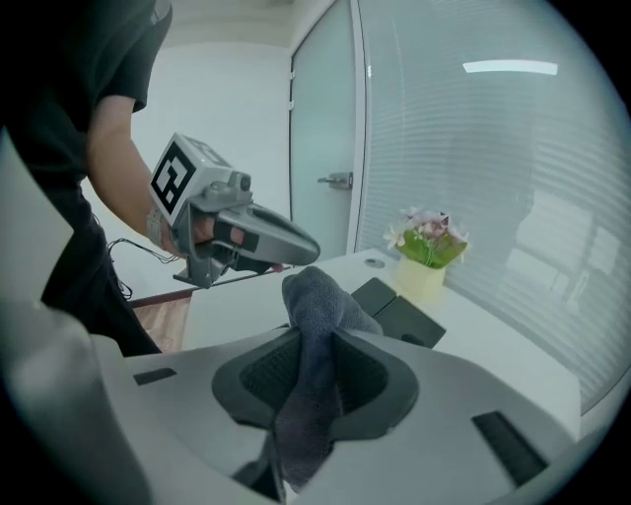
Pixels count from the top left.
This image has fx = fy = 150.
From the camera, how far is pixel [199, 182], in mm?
104 mm
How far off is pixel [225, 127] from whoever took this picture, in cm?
88.5 cm
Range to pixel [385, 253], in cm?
52.8 cm
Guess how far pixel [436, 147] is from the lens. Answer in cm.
29.6 cm
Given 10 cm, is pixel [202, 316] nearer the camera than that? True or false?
false
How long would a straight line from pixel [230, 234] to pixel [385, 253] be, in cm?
52.4 cm
